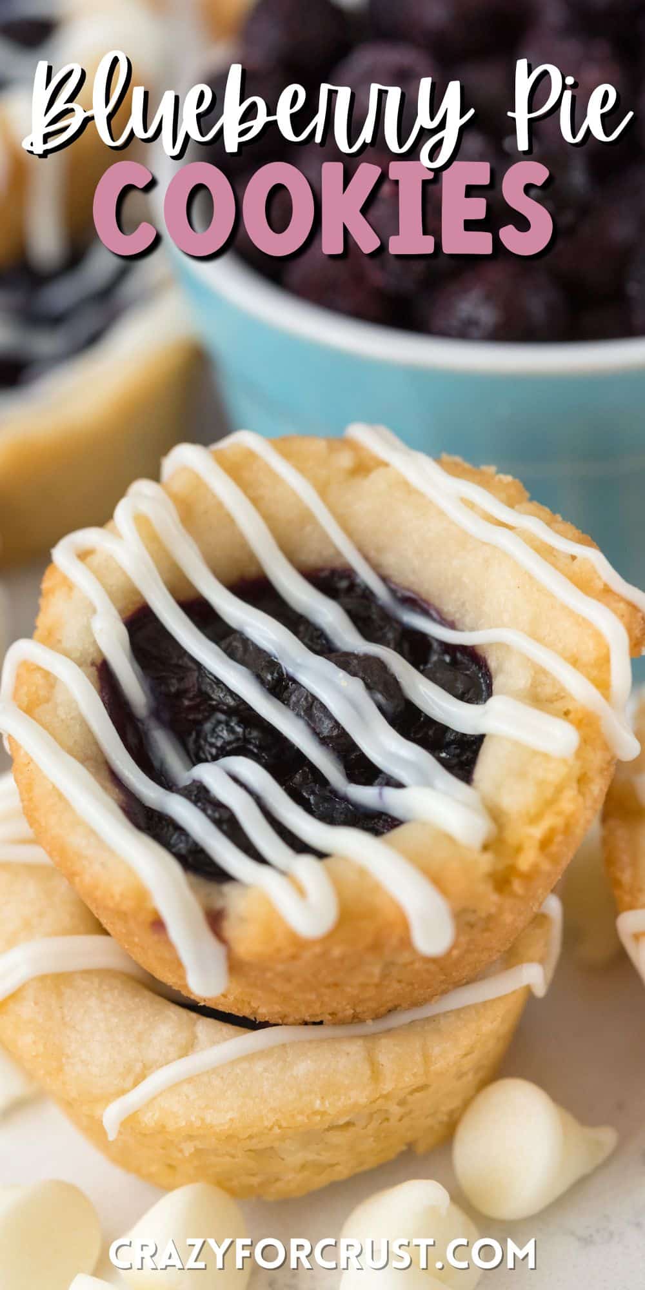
How far is the spot at (402,926) to the white chocolate chip @ (522,1149)?
A. 2.0 in B. 1.0 in
B
what is distance of the white chocolate chip @ (522,1149) to the camera
A. 2.5 in B. 6.1 in C. 3.9 in
B
What distance separates the spot at (39,800) from the camera?
A. 5.9 in B. 27.0 in C. 2.7 in D. 12.6 in
A
how far away is the spot at (402,926) from the camera in this shot
A. 13.8 in B. 8.7 in C. 5.5 in
C
Could you estimate how far the spot at (57,979) is from the camera?
A. 11.6 in B. 6.2 in C. 3.3 in D. 21.7 in
B
